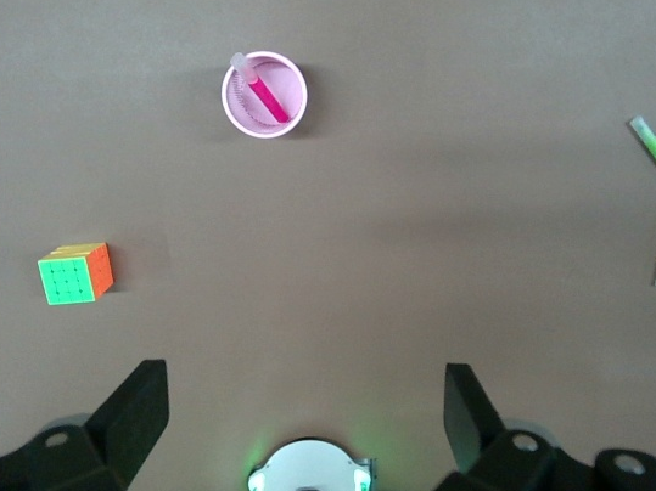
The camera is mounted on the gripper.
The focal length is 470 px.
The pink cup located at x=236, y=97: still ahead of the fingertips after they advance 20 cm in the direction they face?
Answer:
yep
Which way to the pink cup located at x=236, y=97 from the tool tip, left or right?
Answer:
I'd say left.
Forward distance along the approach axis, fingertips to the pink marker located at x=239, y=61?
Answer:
0.329 m forward.
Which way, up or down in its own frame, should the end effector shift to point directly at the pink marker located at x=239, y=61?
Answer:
It's up.
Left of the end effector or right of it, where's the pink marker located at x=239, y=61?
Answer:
It's left for the pink marker located at x=239, y=61.
